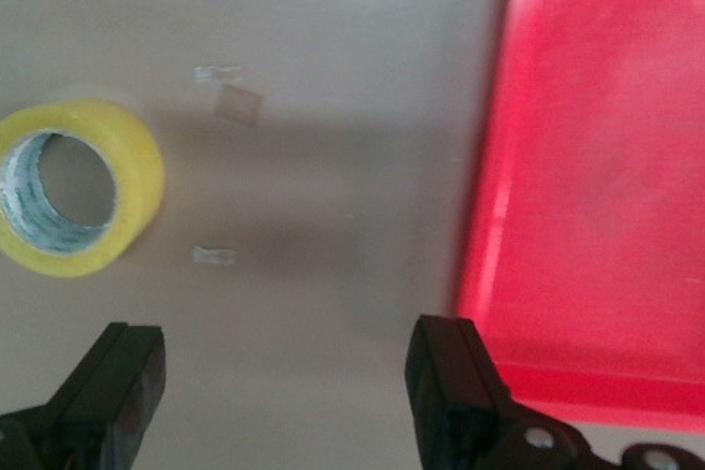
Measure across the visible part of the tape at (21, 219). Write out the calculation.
True size ~ 11.1 cm
Opposite edges: (56, 104), (82, 275)
Size in the image = sqrt((82 - 56)**2 + (275 - 104)**2) = 173 px
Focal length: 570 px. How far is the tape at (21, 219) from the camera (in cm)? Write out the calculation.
Depth = focal length * true size / size in the image = 570 * 11.1 / 173 = 36.6 cm
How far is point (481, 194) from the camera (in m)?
0.37
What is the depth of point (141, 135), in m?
0.38
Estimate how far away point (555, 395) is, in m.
0.40
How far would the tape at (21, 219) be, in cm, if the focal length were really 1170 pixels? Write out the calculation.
Depth = focal length * true size / size in the image = 1170 * 11.1 / 173 = 75.1 cm
